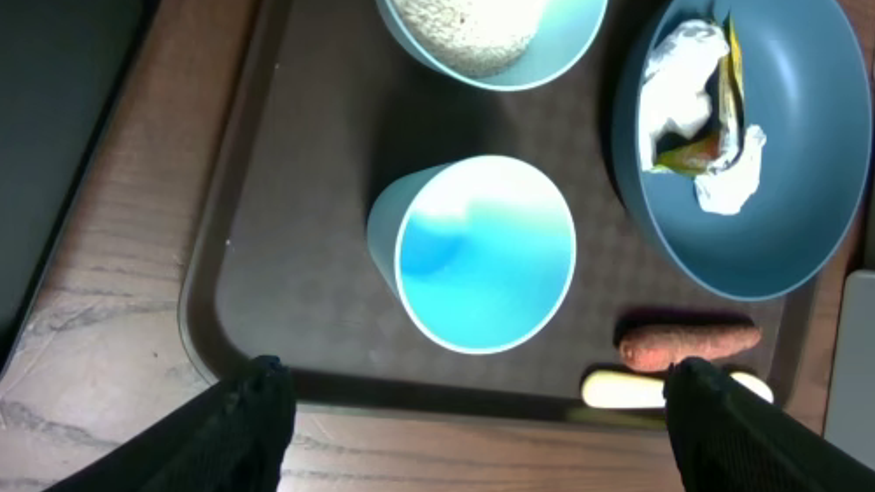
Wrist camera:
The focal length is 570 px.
- How far left or right of the fingertips is the brown tray @ (x=350, y=118) in centimeters? Don't use digits.
- left: six centimetres
- If the hand keeps moving straight where it points, how far until the fingertips are level with the brown tray @ (x=350, y=118) in centimeters? Don't use digits.
- nineteen centimetres
- Please find the distance between the blue cup @ (x=469, y=223) and the gripper's fingertips. (in centimeters) Don't use digits.
- twenty centimetres
